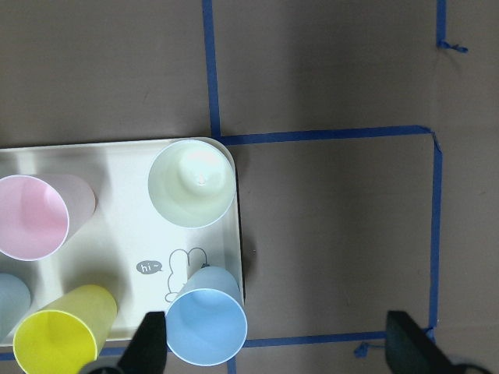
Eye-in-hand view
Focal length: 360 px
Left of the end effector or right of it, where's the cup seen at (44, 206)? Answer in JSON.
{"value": "left"}

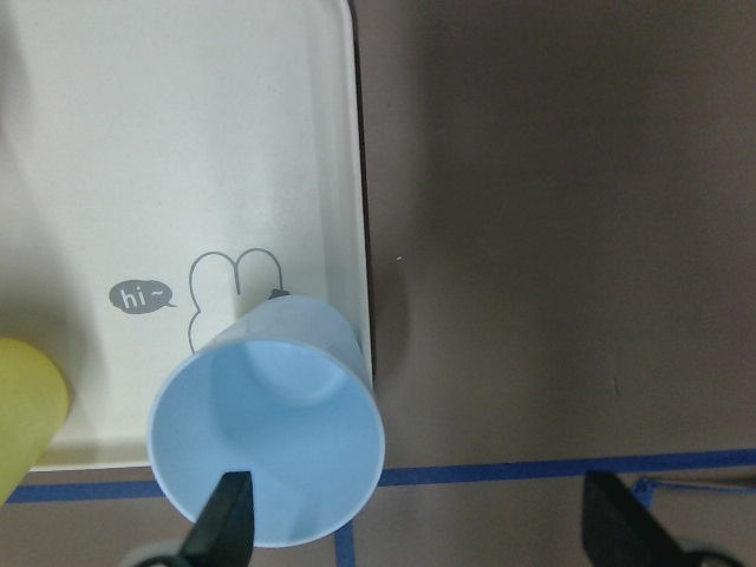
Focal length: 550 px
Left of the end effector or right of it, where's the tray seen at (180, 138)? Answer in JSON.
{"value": "left"}

